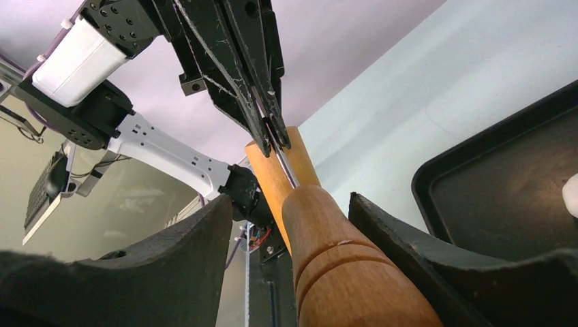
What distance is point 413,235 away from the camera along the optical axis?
91 millimetres

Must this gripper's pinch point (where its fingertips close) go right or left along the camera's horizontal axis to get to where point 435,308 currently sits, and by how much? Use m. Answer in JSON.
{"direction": "right", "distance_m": 0.032}

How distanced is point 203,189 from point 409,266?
0.490 meters

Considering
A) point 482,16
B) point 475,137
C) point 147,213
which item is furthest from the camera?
point 147,213

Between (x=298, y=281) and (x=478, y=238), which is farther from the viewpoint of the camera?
(x=478, y=238)

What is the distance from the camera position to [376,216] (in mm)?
109

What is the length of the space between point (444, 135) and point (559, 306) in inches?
17.96

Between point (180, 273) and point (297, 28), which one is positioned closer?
point (180, 273)

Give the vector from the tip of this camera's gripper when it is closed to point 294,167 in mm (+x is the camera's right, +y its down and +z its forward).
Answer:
(3, -16, 31)

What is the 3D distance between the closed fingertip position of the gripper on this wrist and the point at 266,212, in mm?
455

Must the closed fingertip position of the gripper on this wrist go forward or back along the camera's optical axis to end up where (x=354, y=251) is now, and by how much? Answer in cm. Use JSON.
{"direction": "back", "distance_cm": 6.8}

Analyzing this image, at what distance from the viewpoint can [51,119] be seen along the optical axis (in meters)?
0.405

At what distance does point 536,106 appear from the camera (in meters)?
0.347

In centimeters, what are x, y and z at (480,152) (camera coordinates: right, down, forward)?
(24.9, -1.7, 38.4)

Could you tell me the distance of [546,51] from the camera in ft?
1.312

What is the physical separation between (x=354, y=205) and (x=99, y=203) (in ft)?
4.276

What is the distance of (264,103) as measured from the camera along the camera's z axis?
0.547 feet

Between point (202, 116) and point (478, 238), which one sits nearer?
point (478, 238)

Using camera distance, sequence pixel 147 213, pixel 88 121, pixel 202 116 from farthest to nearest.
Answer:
pixel 147 213 → pixel 202 116 → pixel 88 121

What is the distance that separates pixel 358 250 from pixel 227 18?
0.484 feet

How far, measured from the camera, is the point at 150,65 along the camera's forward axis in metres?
0.712

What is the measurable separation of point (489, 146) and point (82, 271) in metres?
0.445

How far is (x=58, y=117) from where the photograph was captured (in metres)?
0.401

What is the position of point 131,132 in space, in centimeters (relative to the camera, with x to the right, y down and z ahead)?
(-25.5, -5.2, 46.5)

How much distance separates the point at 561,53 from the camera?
0.385m

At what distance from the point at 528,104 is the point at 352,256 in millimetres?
431

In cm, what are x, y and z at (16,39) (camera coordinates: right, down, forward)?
(-61.3, -27.8, 64.8)
